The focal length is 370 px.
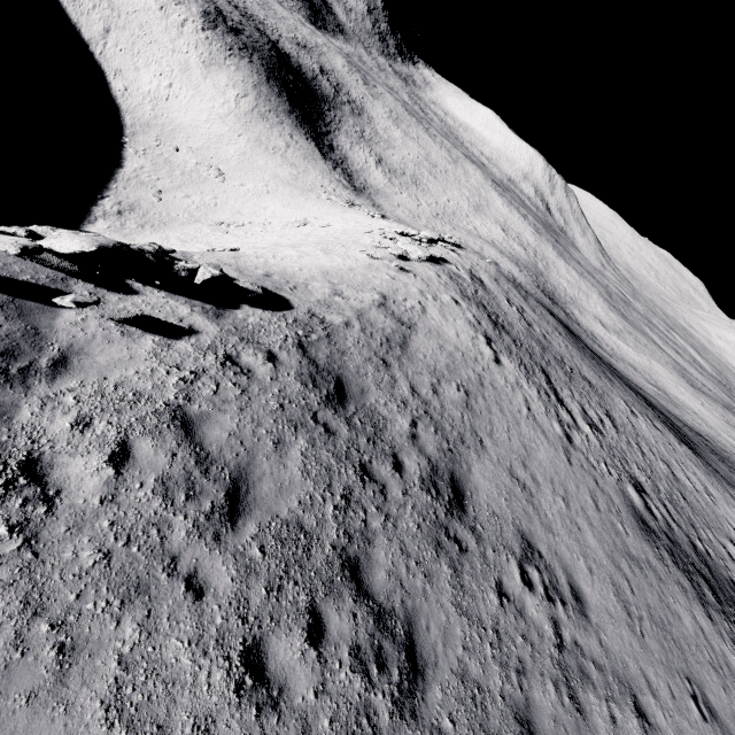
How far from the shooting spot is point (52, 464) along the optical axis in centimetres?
539

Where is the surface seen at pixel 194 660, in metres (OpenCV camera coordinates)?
(-2.23, 3.79, 4.74)

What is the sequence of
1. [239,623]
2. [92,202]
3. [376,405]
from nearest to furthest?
[239,623], [376,405], [92,202]

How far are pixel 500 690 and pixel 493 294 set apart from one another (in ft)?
74.7

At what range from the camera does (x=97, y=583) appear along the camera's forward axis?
4.71 metres

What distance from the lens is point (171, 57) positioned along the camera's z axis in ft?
187

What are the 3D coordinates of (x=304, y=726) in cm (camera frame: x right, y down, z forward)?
(-84, 480, 492)

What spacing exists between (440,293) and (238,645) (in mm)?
18227

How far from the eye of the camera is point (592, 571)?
35.4 ft

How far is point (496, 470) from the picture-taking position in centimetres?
1148

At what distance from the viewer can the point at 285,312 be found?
11.7 m

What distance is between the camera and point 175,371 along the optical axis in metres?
7.71

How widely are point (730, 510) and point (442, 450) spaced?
25.2 m

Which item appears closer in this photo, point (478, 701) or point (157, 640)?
point (157, 640)

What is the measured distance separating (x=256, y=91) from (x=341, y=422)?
7513cm

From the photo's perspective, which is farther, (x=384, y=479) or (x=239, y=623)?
(x=384, y=479)

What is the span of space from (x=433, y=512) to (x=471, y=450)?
3.22m

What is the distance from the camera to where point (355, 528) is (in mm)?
7324

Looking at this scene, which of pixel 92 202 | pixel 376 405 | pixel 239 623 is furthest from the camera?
pixel 92 202

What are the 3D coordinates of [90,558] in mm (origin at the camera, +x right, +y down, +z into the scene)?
(-3644, 2512, 4828)

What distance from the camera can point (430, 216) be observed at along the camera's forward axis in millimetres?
77688

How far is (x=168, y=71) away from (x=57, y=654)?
76.5 m

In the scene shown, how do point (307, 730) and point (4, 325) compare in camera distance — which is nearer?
point (307, 730)
